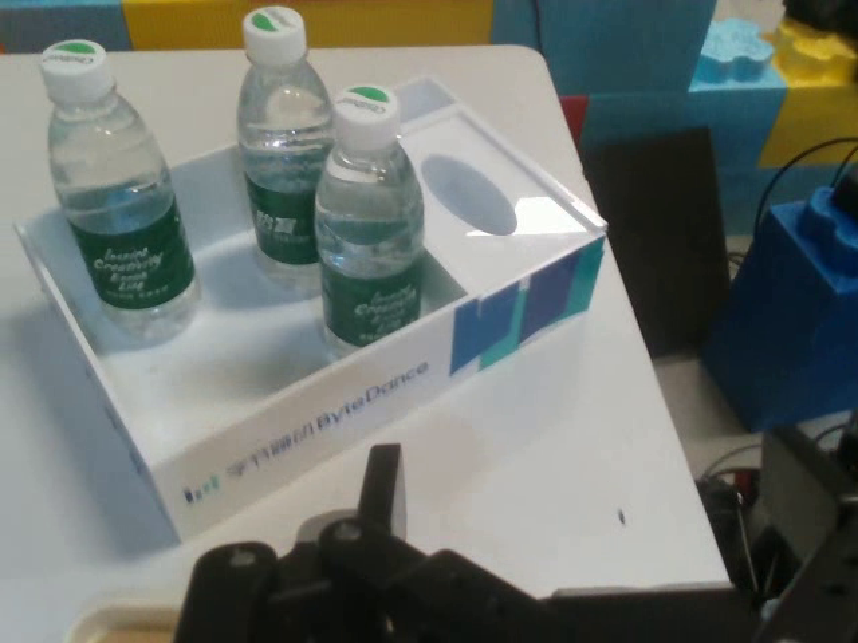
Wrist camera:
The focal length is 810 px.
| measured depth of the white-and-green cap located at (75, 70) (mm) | 395 |
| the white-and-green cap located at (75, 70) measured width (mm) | 30 |
